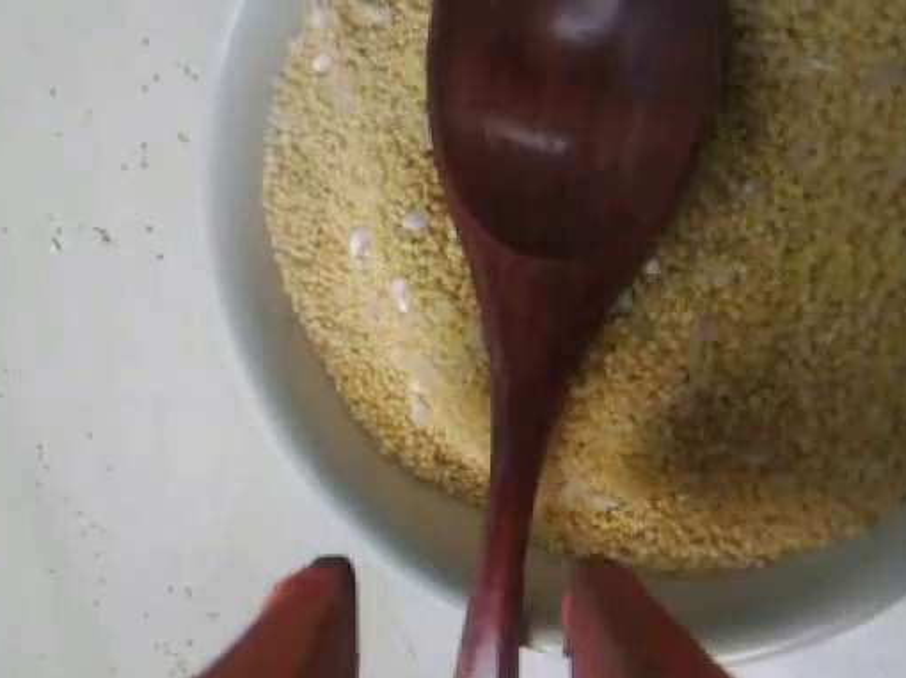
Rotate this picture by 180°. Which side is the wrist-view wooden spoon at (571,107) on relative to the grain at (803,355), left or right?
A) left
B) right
B
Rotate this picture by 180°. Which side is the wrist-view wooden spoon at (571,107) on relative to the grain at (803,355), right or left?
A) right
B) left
A
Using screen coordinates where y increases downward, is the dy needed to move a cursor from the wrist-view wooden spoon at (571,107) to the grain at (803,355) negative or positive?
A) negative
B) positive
B
